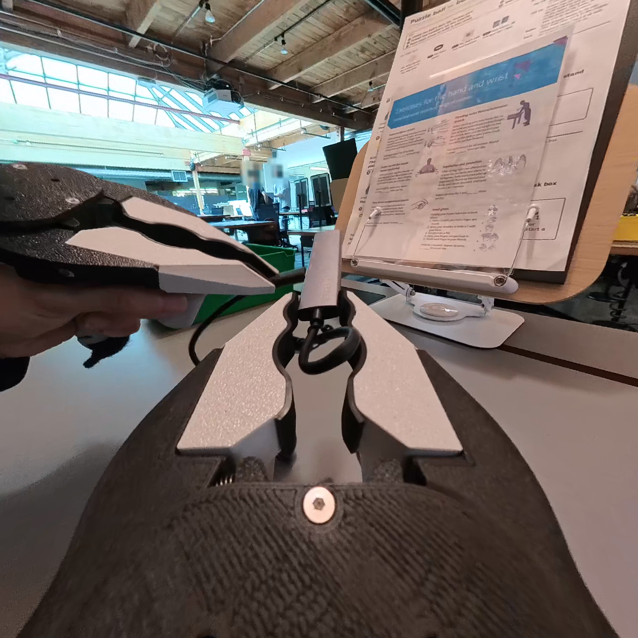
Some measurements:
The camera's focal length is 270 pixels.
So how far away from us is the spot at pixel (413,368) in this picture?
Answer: 8.5 cm
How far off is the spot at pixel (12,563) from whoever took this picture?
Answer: 15.6 cm
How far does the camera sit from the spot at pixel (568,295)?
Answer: 26.9 cm
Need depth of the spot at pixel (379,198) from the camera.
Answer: 42.0 cm
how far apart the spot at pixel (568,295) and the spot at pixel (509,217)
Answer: 10.6 cm
